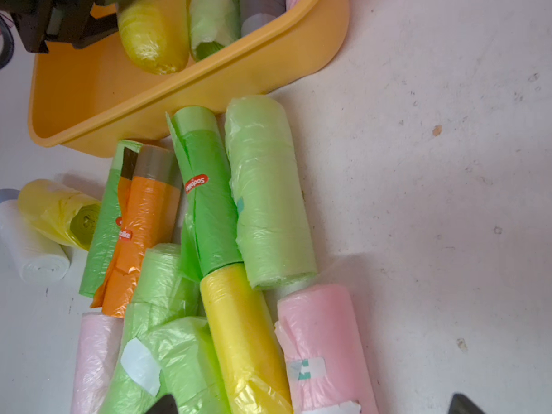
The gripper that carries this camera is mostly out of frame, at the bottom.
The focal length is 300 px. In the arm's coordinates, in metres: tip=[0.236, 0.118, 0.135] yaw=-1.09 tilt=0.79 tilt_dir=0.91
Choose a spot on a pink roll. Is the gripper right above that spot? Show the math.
Pink roll: at (329, 367)
Going straight down, the gripper lands at: (386, 362)
Error right in the picture: about -0.026 m
Error up in the picture: about 0.000 m
Picture right, in the arm's axes = (cos(yaw), sin(yaw)) = (cos(-1.09), sin(-1.09)) = (0.462, -0.887)
Picture up, in the arm's axes = (-sin(yaw), cos(yaw)) = (0.887, 0.462)
Move = error right * picture right + error up * picture up = -0.026 * (0.462, -0.887) + 0.000 * (0.887, 0.462) = (-0.012, 0.023) m
Target = tip + move = (0.236, 0.118) + (-0.012, 0.023) = (0.224, 0.141) m
Length of the move = sqrt((-0.012)^2 + 0.023^2) = 0.026 m
Lined up (within 0.02 m)? 0.026 >= 0.02, so no
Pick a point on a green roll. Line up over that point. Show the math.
Green roll: at (211, 13)
Going straight down, the gripper lands at: (386, 362)
Error right in the picture: about -0.121 m
Error up in the picture: about 0.259 m
Picture right, in the arm's axes = (cos(yaw), sin(yaw)) = (cos(-1.09), sin(-1.09)) = (0.462, -0.887)
Picture up, in the arm's axes = (-sin(yaw), cos(yaw)) = (0.887, 0.462)
Move = error right * picture right + error up * picture up = -0.121 * (0.462, -0.887) + 0.259 * (0.887, 0.462) = (0.174, 0.227) m
Target = tip + move = (0.236, 0.118) + (0.174, 0.227) = (0.410, 0.345) m
Length of the move = sqrt(0.174^2 + 0.227^2) = 0.286 m
Lined up to begin with (within 0.02 m)? 0.286 >= 0.02, so no
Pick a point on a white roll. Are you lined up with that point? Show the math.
White roll: at (28, 244)
Going straight down, the gripper lands at: (386, 362)
Error right in the picture: about -0.394 m
Error up in the picture: about 0.101 m
Picture right, in the arm's axes = (cos(yaw), sin(yaw)) = (cos(-1.09), sin(-1.09)) = (0.462, -0.887)
Picture up, in the arm's axes = (-sin(yaw), cos(yaw)) = (0.887, 0.462)
Move = error right * picture right + error up * picture up = -0.394 * (0.462, -0.887) + 0.101 * (0.887, 0.462) = (-0.092, 0.396) m
Target = tip + move = (0.236, 0.118) + (-0.092, 0.396) = (0.144, 0.514) m
Length of the move = sqrt((-0.092)^2 + 0.396^2) = 0.407 m
Lined up (within 0.02 m)? 0.407 >= 0.02, so no
